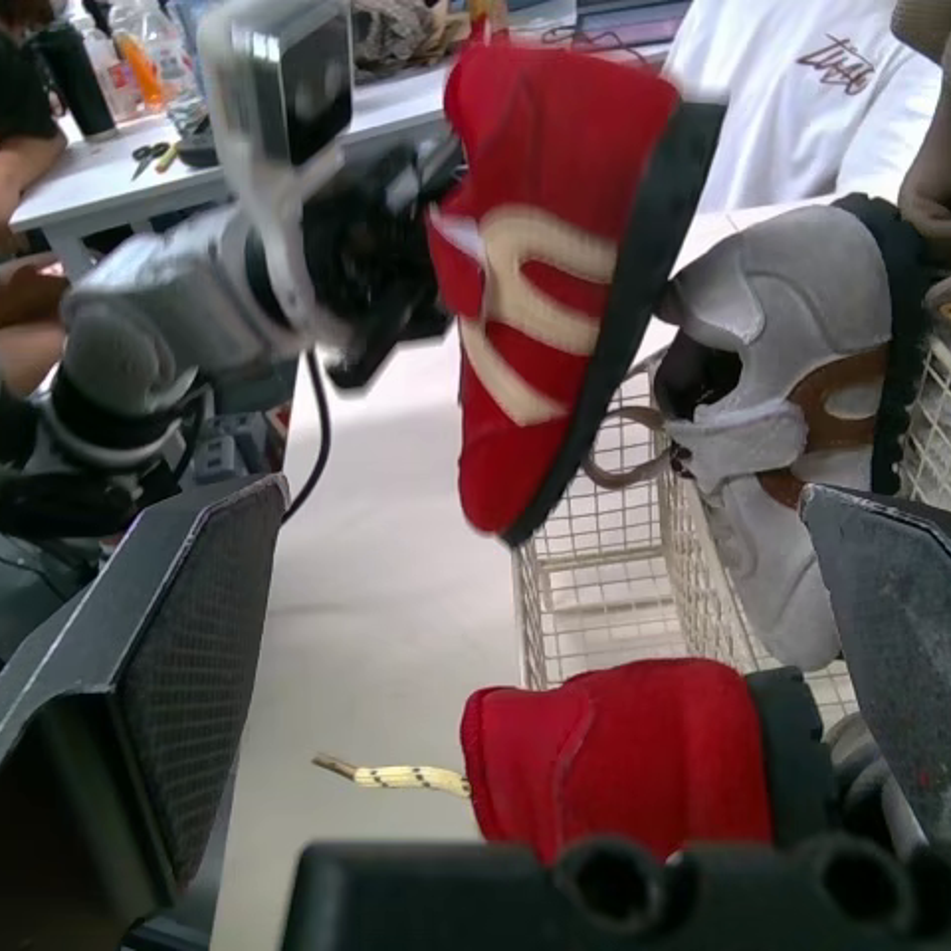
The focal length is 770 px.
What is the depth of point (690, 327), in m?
0.21
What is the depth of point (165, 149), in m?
1.06
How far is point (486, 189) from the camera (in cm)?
19.1
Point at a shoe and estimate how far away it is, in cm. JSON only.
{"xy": [557, 238], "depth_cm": 18.7}
